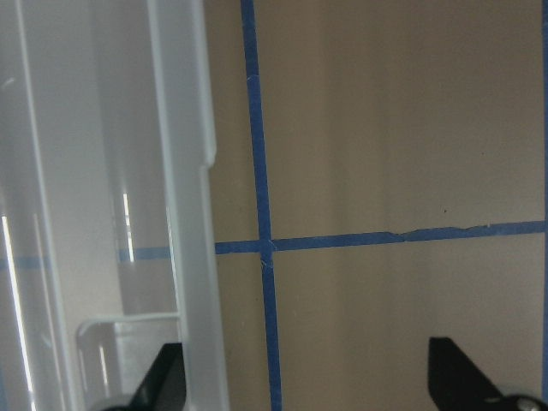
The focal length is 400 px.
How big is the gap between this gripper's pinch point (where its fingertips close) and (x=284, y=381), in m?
0.208

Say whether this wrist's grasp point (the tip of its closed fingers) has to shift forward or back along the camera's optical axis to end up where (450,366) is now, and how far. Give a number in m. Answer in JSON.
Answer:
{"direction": "back", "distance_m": 0.033}

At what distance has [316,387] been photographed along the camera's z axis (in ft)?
1.135

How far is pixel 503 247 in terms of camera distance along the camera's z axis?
33.2 cm

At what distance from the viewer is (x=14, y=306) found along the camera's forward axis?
0.335 metres

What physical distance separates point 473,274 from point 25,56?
15.89 inches

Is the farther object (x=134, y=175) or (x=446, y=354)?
(x=134, y=175)

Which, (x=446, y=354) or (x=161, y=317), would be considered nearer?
(x=446, y=354)

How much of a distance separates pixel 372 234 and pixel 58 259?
0.261 meters

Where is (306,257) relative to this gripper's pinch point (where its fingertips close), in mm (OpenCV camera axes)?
(13, -15, 172)

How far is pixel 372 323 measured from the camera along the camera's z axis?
33.9 cm

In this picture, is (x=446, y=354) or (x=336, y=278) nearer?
(x=446, y=354)

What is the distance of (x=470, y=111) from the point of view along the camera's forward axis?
31.8 centimetres

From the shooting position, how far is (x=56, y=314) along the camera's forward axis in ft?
1.104

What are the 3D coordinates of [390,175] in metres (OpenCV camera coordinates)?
(0.093, -0.024, 0.324)

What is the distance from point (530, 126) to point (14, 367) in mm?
478

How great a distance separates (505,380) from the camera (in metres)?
0.347

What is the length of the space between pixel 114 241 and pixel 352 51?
0.245 metres

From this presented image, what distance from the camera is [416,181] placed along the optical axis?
0.324 meters

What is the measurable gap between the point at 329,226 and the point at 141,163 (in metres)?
0.161

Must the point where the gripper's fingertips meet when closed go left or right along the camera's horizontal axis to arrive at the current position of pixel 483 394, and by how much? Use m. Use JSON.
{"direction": "right", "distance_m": 0.046}

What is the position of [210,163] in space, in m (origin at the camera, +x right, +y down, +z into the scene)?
(-0.053, -0.034, 0.322)

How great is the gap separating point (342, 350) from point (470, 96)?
9.22 inches

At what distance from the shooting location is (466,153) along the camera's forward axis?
322 millimetres

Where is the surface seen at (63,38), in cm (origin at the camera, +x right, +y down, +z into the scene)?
(-16.5, -13.0, 30.9)
